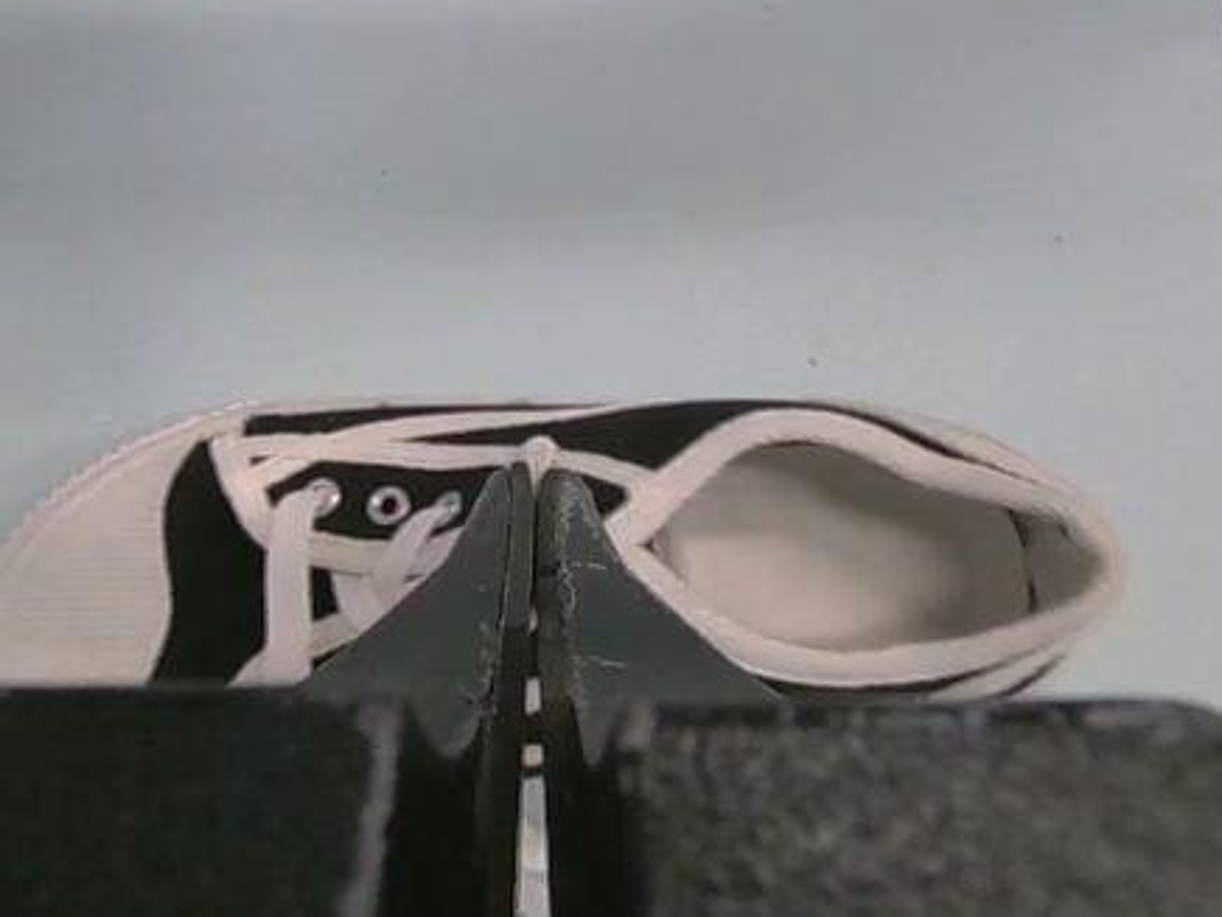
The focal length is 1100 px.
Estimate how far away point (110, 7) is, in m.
0.32
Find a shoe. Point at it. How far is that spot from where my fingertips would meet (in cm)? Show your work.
Where the fingertips would meet: at (534, 506), depth ≈ 14.9 cm
Shoe: at (847, 548), depth ≈ 24.6 cm
Ahead = object depth - fingertip depth = 24.6 - 14.9 = 9.7 cm
Right of the fingertips ≈ 6.9 cm
Down from the fingertips ≈ 2.1 cm
Straight-line distance = sqrt(ahead^2 + right^2 + down^2) = sqrt(9.7^2 + 6.9^2 + 2.1^2) = 12.1 cm
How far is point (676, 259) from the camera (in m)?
0.30
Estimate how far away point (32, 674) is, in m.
0.23
